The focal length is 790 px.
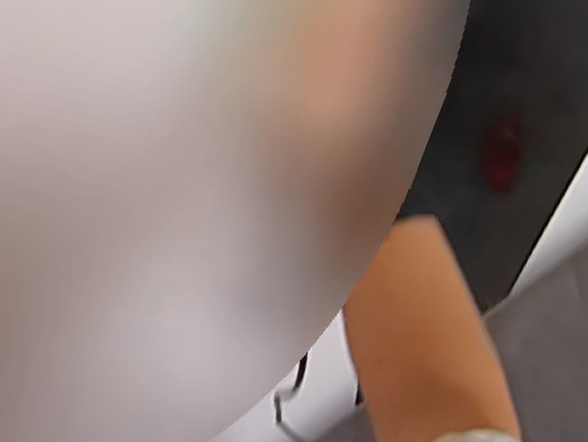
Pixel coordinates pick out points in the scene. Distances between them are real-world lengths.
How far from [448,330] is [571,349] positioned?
1256 mm

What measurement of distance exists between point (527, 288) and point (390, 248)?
1243mm

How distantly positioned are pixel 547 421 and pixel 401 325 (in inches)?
47.73

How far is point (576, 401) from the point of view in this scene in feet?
4.927

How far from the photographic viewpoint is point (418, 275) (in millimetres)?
412

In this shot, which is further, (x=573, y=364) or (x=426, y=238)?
(x=573, y=364)

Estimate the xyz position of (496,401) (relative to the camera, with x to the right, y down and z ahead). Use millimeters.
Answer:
(102, 91, 394)

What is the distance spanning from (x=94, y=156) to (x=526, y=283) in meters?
1.161

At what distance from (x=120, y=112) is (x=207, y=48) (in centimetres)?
8.2

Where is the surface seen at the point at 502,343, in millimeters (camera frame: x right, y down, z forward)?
(414, 244, 1552)

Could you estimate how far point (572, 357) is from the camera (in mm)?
1543

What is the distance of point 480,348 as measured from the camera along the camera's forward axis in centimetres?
40.6

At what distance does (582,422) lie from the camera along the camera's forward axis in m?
1.494

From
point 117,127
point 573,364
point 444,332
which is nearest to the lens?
point 444,332

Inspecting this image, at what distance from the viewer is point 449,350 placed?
39.7cm

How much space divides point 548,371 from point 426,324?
1.236m

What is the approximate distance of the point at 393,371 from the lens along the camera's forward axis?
0.399m

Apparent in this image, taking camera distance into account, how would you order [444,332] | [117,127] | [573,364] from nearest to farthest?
[444,332] → [117,127] → [573,364]

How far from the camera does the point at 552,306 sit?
1.584 meters

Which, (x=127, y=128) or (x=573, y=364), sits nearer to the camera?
(x=127, y=128)

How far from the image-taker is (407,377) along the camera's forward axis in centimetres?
39.5

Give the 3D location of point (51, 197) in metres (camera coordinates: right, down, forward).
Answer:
(-0.183, -0.017, 0.602)
